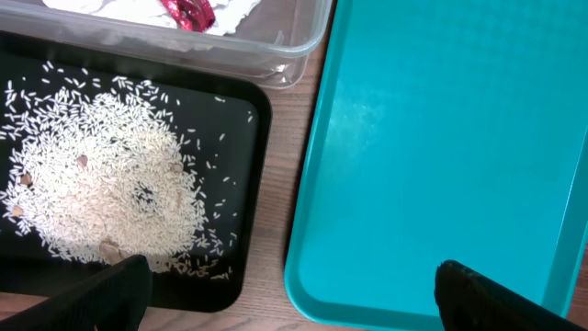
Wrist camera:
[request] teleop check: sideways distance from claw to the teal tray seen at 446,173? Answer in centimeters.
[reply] right by 15.1 centimeters
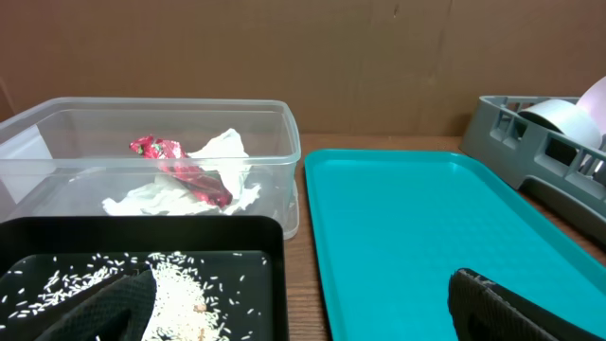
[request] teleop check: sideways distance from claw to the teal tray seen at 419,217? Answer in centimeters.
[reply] right by 15.2 centimeters
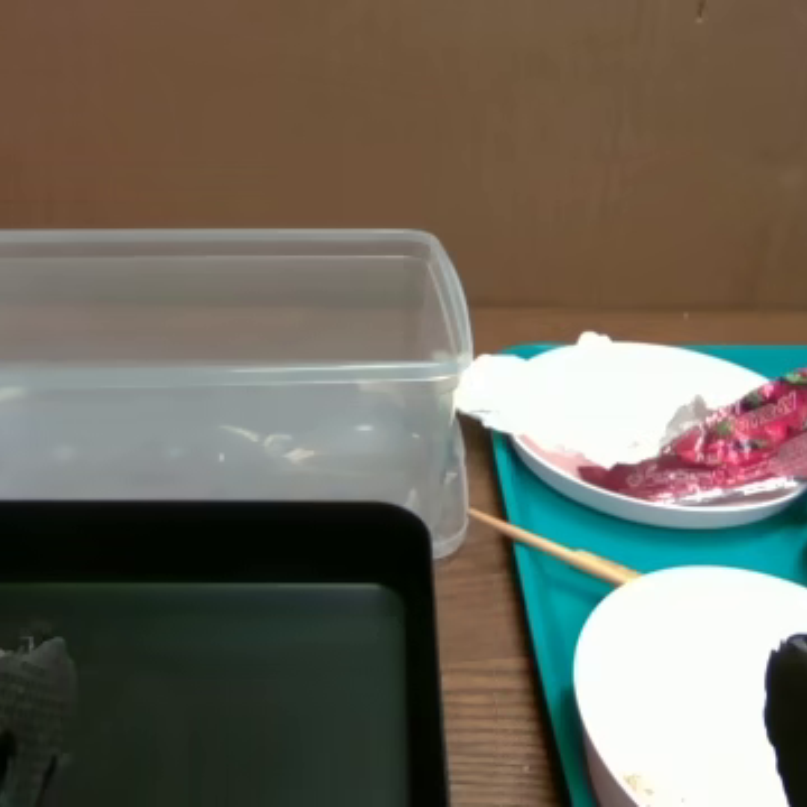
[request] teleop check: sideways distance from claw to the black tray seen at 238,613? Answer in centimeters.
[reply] left by 8.0 centimeters
